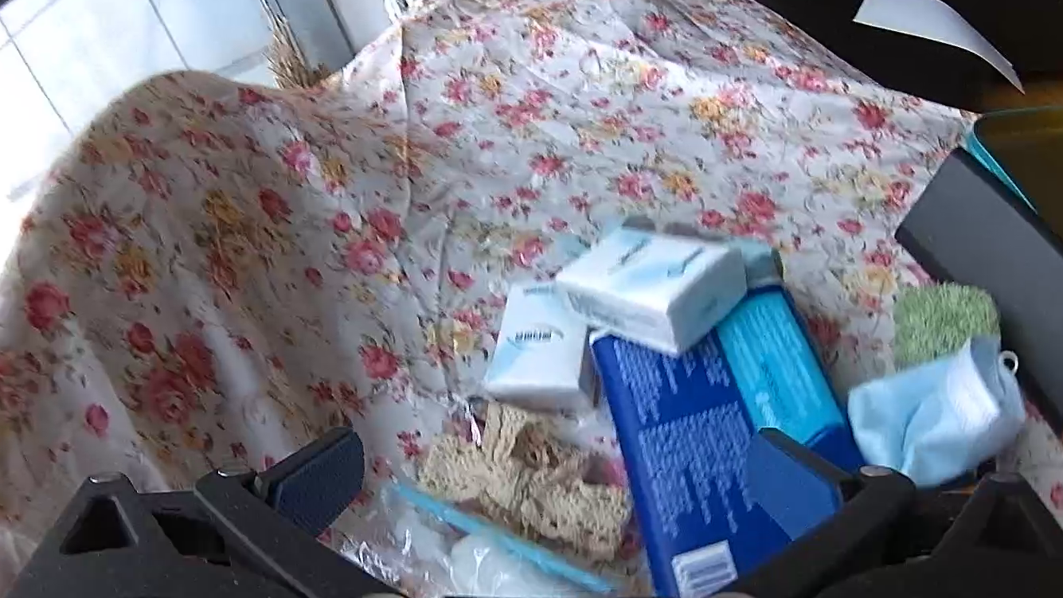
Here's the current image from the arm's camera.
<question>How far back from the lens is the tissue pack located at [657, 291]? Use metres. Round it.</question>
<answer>0.23 m</answer>
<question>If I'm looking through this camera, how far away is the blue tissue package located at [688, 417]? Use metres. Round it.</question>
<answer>0.23 m</answer>
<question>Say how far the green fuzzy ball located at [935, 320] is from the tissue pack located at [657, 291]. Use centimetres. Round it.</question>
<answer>14 cm</answer>
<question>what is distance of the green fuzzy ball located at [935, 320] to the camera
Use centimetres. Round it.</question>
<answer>23 cm</answer>
